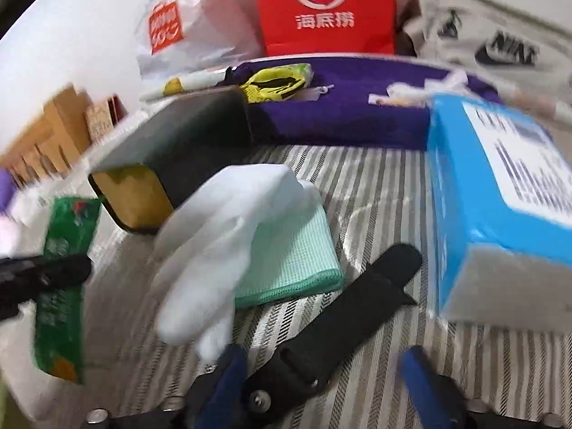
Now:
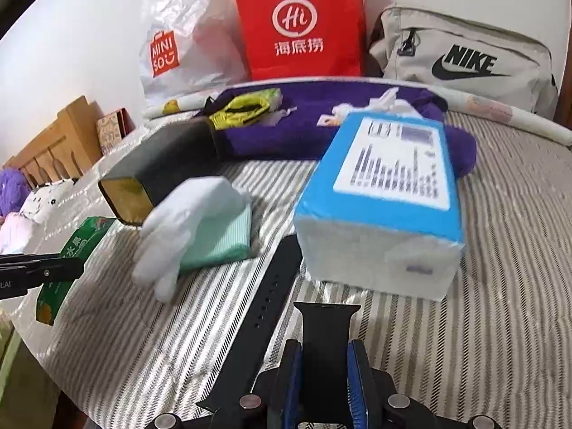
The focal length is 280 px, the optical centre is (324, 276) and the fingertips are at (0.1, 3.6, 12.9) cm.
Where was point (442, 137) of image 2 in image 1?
[549, 140]
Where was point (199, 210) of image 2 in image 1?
[257, 215]
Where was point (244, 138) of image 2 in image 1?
[285, 116]
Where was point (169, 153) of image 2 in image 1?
[191, 130]
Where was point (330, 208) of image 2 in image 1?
[515, 232]
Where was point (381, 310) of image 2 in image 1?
[520, 353]
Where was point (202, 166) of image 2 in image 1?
[232, 150]
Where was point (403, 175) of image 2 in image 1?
[558, 190]
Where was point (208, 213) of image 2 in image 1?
[265, 219]
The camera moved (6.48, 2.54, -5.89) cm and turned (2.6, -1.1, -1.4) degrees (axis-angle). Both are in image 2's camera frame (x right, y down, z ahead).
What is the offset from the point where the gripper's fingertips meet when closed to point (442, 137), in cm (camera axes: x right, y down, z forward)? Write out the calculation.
Same point in image 1: (549, 140)
Lens distortion: too large to triangulate
Depth ≈ 18.4 cm
Right of the camera ≈ 9.2 cm
Down from the camera ≈ -10.8 cm
Offset = (right, down, depth) − fingertips = (9.2, -10.8, 18.4) − (0.1, 3.6, 12.9) = (9.1, -14.4, 5.5) cm
Is that point where the fingertips would close? no
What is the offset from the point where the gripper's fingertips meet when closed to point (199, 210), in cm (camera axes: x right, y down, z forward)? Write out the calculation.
Same point in image 1: (257, 215)
Lens distortion: too large to triangulate
Depth ≈ 19.1 cm
Right of the camera ≈ -9.3 cm
Down from the camera ≈ -5.0 cm
Offset = (right, down, depth) − fingertips = (-9.3, -5.0, 19.1) − (0.1, 3.6, 12.9) = (-9.4, -8.6, 6.2) cm
Is that point where the fingertips would close? no
